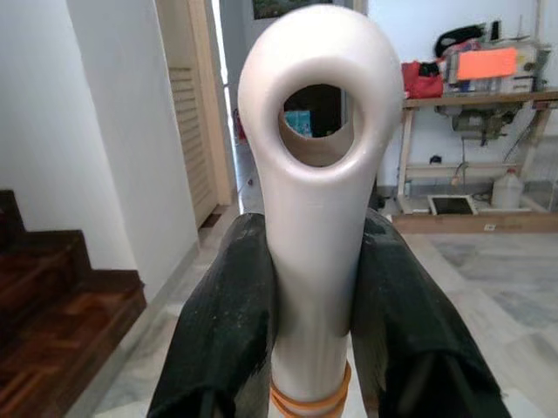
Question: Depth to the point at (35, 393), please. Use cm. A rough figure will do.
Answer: 87 cm

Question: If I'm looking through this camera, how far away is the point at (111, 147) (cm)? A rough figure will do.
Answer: 113 cm

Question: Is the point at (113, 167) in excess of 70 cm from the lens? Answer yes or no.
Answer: Yes

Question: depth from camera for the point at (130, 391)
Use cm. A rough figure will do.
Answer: 105 cm

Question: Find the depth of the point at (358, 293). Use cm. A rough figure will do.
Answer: 8 cm

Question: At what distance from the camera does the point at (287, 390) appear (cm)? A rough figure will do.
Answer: 9 cm

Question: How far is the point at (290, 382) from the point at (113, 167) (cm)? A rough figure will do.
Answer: 120 cm

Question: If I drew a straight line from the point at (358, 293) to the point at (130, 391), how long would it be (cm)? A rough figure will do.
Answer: 121 cm

